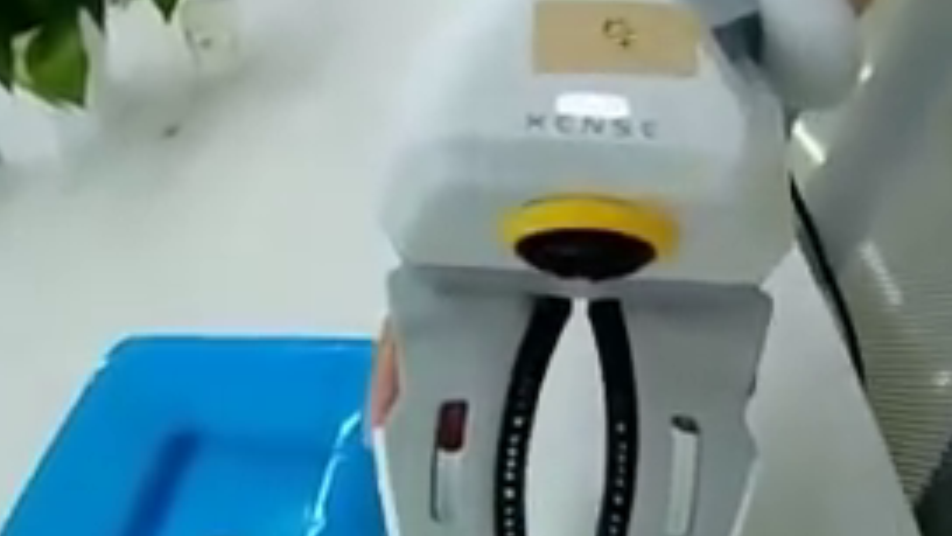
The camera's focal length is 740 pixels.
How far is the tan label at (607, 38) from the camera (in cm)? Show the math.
Real size ≈ 2.5 cm
Endpoints: (533, 38), (698, 38)
Apparent size = 698 - 533 = 165 px
Distance from the camera = focal length × real size / apparent size = 740 × 2.5 / 165 = 11.2 cm
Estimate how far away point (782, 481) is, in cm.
26.7
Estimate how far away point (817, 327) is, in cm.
33.9
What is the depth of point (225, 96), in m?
0.663
